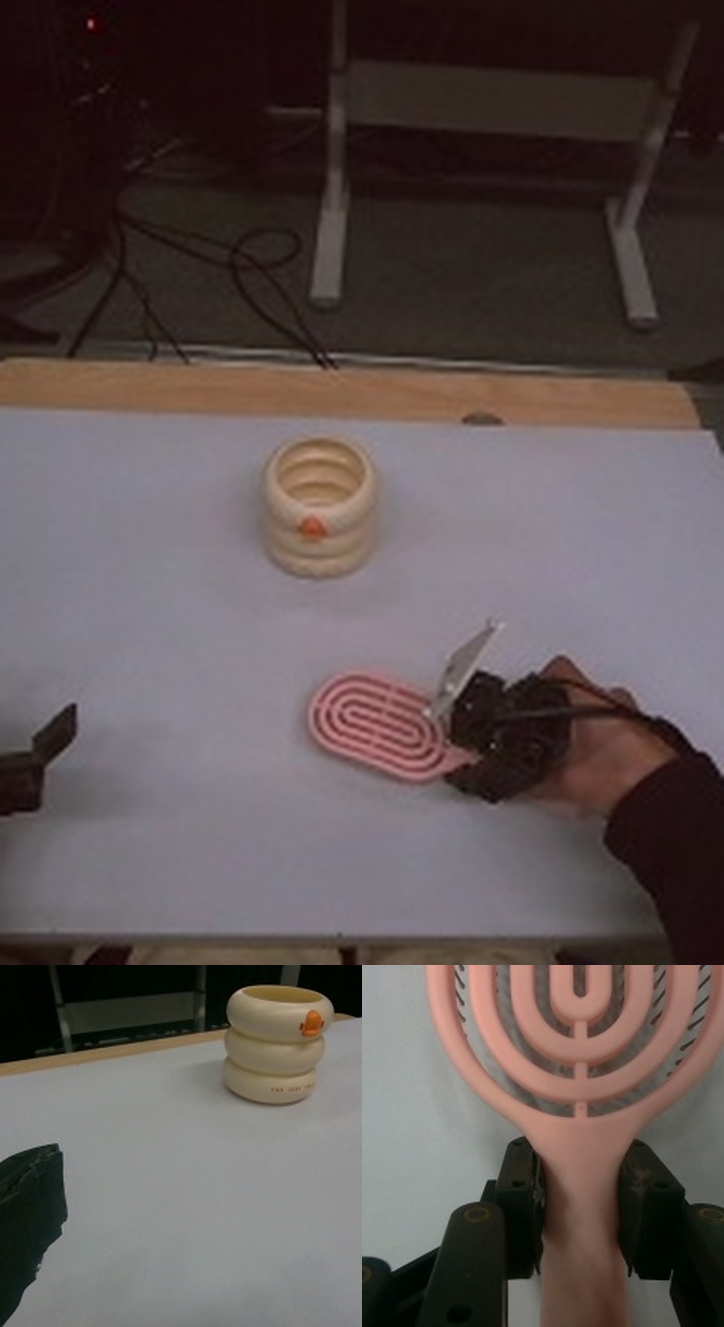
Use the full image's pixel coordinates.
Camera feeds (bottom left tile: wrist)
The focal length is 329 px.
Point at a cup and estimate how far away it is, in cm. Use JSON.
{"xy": [279, 1045], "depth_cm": 30.1}
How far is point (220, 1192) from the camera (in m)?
0.23
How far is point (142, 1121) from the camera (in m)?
0.31
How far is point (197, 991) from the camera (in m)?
1.78
